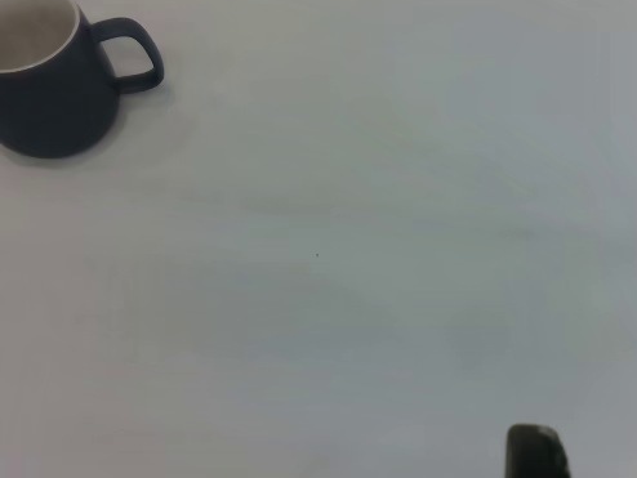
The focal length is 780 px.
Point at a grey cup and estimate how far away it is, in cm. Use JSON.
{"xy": [58, 72], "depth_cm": 49.1}
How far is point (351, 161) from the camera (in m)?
0.56
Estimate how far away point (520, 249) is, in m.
0.54
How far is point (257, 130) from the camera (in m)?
0.57
